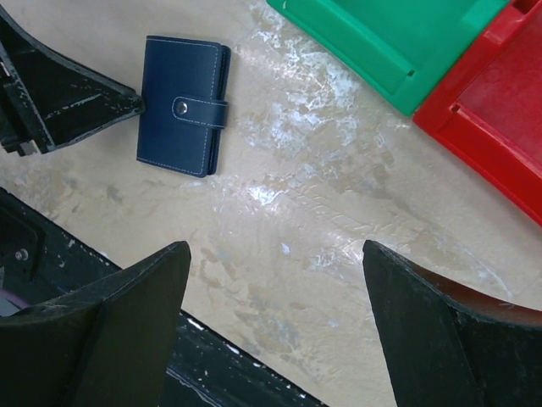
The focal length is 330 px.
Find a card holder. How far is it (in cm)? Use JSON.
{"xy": [185, 72], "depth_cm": 26.1}
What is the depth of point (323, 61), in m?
0.237
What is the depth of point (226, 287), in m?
0.298
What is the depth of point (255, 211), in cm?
27.6
